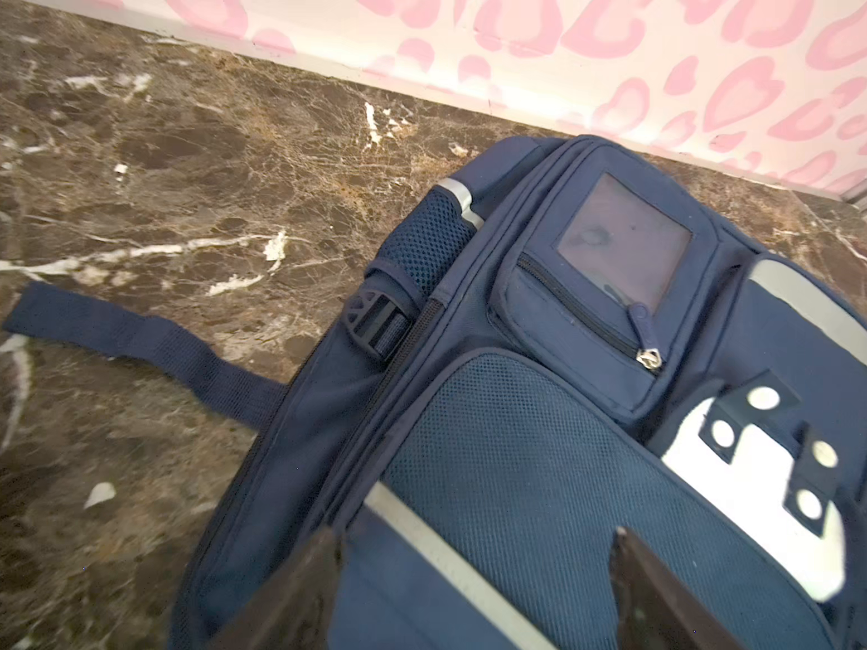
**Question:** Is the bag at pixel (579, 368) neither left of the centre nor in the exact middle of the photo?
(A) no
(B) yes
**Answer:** (B)

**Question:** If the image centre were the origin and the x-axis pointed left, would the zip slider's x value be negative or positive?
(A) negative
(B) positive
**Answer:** (A)

